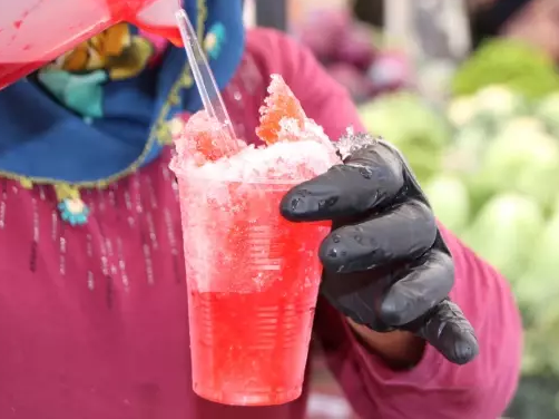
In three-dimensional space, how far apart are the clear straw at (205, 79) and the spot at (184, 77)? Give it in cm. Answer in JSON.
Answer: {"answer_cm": 14.9}
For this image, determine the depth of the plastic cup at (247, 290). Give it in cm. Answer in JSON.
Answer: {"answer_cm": 65.1}
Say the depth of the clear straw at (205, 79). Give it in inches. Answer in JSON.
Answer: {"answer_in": 26.5}
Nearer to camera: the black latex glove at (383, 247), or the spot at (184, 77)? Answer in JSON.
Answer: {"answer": "black latex glove at (383, 247)"}
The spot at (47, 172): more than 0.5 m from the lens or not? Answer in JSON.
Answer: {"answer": true}
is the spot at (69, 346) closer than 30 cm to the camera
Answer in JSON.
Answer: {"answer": false}
